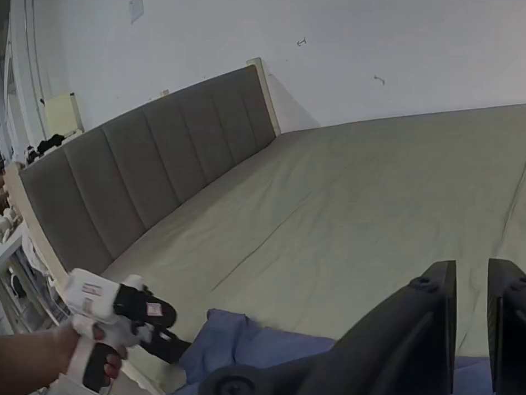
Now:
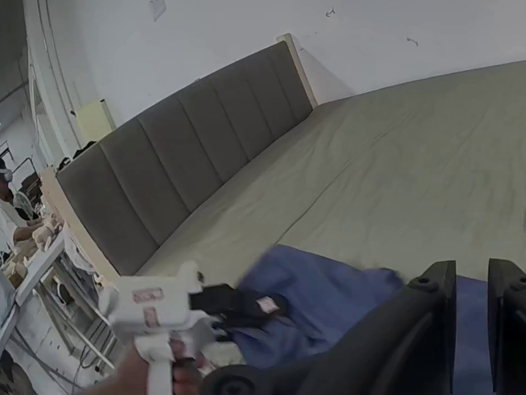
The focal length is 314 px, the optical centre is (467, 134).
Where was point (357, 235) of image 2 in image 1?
[305, 279]
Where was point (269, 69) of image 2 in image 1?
[236, 92]
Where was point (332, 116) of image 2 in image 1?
[294, 148]
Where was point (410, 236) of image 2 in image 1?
[357, 285]
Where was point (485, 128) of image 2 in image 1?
[441, 177]
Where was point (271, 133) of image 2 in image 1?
[232, 157]
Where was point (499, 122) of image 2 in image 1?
[455, 172]
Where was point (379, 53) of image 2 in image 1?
[345, 87]
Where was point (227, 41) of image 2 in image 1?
[199, 56]
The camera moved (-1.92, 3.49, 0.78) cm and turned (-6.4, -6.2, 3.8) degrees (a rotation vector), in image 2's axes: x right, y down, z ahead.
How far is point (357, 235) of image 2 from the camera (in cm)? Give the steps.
In image 1: (305, 279)
Lens distortion: too large to triangulate
Depth by eye ≈ 49.6 cm
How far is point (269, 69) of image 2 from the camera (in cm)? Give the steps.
In image 1: (236, 92)
Lens distortion: too large to triangulate
Depth by eye ≈ 115.1 cm
